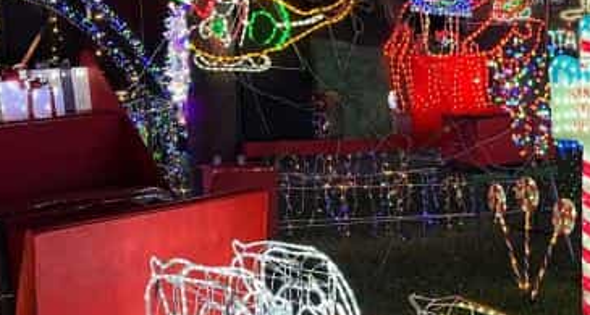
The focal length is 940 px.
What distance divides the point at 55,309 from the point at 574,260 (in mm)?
5957

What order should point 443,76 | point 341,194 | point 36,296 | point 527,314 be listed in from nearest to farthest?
point 36,296 → point 527,314 → point 341,194 → point 443,76

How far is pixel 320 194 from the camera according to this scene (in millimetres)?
13221

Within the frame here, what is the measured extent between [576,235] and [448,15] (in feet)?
23.6

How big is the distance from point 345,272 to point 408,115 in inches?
340

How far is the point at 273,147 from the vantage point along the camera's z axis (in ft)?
49.0

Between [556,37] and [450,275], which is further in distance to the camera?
[556,37]

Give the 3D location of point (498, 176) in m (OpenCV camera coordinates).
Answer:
(2.68, 0.25, 12.15)

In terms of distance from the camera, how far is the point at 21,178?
8171 mm

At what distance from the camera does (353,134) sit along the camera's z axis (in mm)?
19793

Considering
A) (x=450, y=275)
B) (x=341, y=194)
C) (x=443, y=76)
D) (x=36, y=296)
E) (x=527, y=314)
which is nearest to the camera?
(x=36, y=296)

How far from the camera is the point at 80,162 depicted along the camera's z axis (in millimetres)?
8642

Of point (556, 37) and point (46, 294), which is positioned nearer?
point (46, 294)

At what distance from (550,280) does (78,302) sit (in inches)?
197

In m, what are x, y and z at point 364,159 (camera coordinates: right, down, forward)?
(1.06, 0.02, 14.24)

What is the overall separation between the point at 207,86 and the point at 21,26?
353 inches

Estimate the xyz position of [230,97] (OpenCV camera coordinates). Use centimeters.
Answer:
(-74, -69, 1114)

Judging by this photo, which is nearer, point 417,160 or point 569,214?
point 569,214

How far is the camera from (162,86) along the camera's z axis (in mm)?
10800

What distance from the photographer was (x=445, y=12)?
16.8 metres

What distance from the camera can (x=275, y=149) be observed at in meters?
14.9

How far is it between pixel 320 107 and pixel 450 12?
139 inches

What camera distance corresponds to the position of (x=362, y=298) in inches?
356
